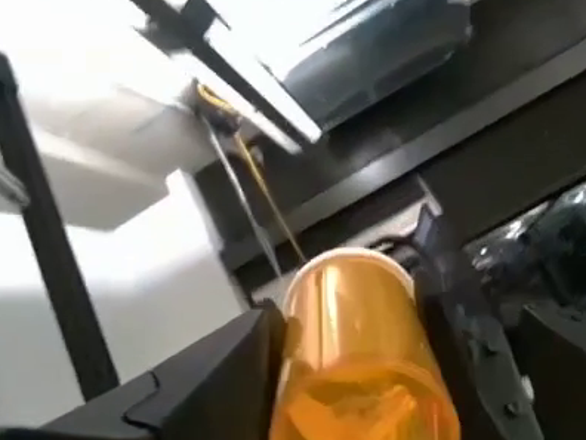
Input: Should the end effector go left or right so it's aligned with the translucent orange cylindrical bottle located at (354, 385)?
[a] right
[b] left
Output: b
